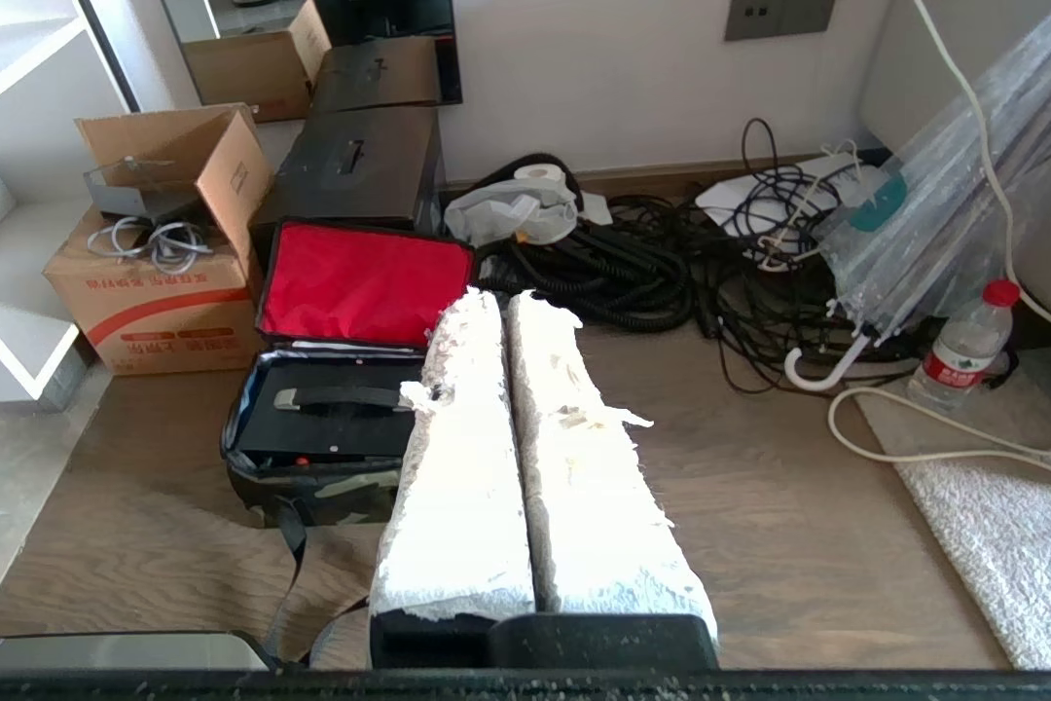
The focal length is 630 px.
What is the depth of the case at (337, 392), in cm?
86.8
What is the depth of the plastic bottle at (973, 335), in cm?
83.4
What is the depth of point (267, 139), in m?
1.228
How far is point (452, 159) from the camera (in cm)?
128.5
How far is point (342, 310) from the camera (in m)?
0.889
